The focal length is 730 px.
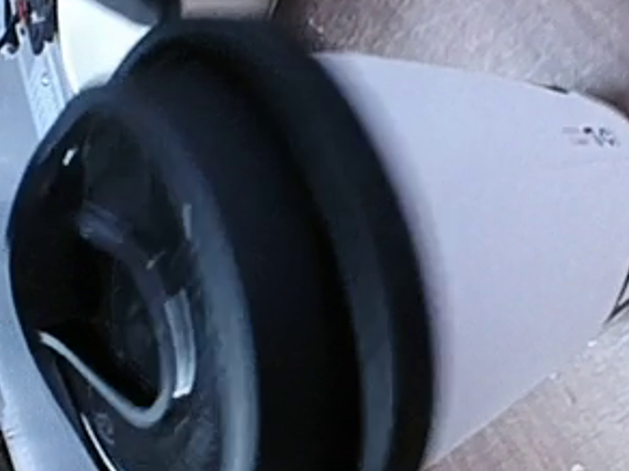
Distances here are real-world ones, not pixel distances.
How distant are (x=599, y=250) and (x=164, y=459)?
0.284 feet

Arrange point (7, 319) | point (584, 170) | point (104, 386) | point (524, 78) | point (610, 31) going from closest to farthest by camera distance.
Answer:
point (104, 386) < point (584, 170) < point (610, 31) < point (524, 78) < point (7, 319)

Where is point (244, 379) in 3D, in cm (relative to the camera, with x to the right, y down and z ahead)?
(-0.8, 1.7, 8.3)

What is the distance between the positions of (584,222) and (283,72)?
67 millimetres

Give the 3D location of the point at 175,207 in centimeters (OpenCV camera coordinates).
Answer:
(-1.7, -0.3, 9.0)

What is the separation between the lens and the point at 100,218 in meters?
0.108

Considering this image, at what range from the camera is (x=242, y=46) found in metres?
0.096

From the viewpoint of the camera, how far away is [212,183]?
0.279 feet

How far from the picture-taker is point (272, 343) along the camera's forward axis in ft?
0.274

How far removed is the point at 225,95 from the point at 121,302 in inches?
1.43

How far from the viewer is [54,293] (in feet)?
0.395

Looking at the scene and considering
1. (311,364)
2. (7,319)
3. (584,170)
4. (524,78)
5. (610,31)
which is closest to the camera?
(311,364)

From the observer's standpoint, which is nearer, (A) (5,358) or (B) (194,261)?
(B) (194,261)

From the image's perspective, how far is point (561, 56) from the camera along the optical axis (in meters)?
0.182

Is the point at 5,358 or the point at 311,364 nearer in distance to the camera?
the point at 311,364

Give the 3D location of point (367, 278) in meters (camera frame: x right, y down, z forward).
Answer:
(0.006, 0.005, 0.085)

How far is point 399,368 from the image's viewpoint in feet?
0.281

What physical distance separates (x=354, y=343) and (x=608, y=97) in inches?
4.71

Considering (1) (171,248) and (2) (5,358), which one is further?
(2) (5,358)

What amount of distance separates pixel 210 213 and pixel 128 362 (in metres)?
0.036

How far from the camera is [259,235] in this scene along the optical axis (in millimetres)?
85

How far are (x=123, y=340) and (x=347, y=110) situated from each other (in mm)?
49

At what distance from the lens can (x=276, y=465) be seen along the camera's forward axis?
0.286 ft
